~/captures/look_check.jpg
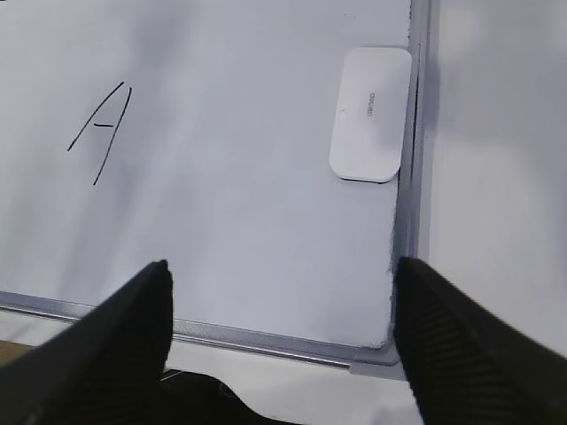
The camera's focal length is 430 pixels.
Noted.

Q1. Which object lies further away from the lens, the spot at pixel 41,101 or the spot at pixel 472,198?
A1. spot at pixel 41,101

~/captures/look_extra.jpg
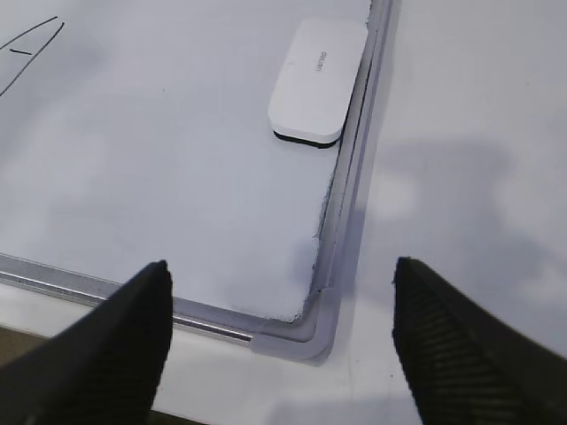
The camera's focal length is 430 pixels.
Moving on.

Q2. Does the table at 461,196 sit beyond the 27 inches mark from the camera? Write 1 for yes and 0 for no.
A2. 0

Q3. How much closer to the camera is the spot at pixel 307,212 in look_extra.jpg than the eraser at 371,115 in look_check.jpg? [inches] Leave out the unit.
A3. 2.3

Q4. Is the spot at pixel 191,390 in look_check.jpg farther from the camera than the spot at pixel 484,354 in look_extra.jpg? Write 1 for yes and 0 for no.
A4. 1

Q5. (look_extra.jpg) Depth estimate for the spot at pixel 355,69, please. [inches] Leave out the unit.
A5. 14.3

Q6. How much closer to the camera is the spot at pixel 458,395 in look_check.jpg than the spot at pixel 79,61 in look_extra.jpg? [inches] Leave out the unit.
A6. 12.9

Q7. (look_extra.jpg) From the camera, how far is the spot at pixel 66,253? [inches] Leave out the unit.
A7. 12.3

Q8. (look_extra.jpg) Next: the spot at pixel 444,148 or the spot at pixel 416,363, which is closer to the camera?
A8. spot at pixel 416,363

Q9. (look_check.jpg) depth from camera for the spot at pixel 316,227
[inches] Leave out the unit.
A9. 15.5

